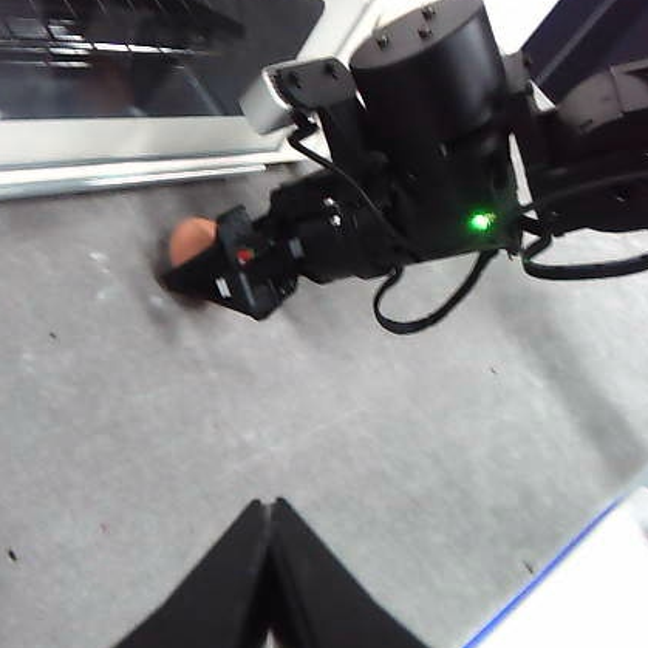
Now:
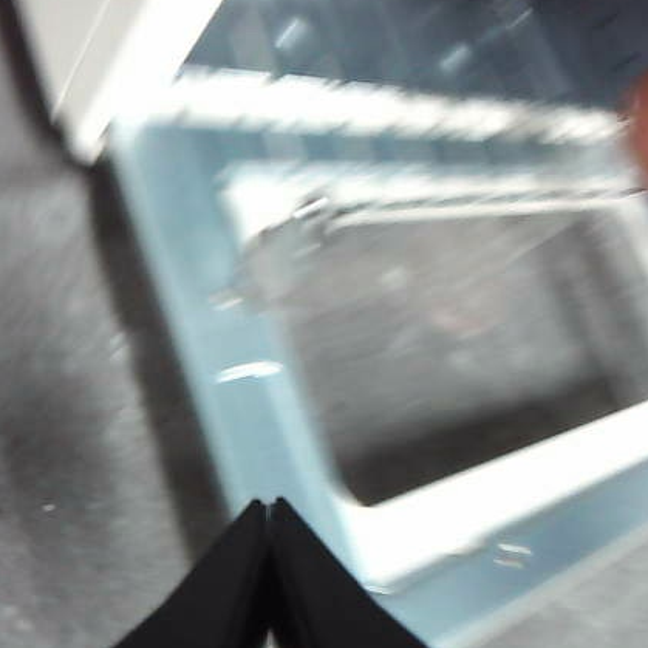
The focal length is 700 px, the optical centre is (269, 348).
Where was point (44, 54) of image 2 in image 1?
out of view
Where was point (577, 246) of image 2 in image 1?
hidden
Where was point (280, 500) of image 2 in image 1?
on the gripper
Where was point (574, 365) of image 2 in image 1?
hidden
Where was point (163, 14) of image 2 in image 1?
out of view
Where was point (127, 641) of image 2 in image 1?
on the gripper
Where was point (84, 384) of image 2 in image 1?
out of view
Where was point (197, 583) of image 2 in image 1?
on the gripper
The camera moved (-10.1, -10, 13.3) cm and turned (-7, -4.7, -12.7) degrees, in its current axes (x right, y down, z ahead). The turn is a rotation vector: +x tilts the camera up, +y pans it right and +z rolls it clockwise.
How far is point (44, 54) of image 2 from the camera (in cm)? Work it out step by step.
In image 1: out of view, so can't triangulate
Depth by eye: about 20.7 cm
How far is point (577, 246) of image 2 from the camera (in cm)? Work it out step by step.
In image 1: hidden, so can't triangulate
Depth by eye: about 38.4 cm
